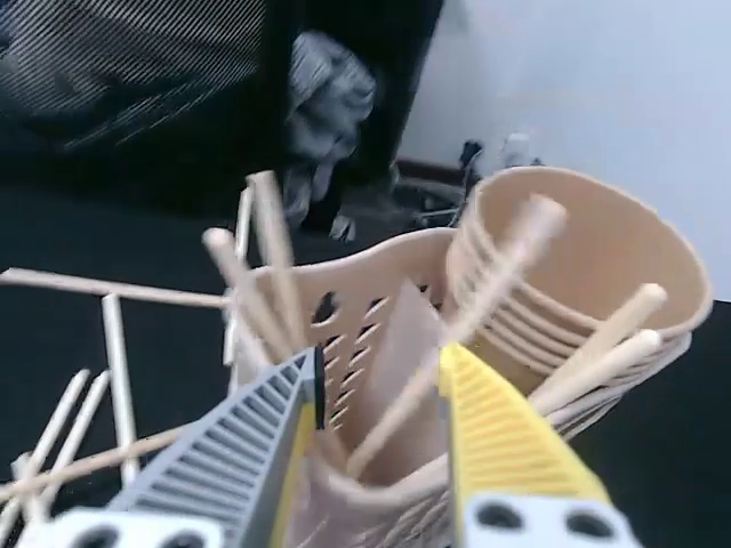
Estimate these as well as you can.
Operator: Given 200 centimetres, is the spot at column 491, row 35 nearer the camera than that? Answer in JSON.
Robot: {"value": true}
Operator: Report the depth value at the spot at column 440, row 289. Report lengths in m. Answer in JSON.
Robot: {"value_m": 0.213}
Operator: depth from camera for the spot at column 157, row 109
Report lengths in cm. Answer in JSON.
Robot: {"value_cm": 56.8}
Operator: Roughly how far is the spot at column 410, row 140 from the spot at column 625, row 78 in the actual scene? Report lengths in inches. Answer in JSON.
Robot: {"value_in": 27.0}
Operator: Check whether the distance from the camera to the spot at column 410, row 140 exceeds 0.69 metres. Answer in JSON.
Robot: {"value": true}
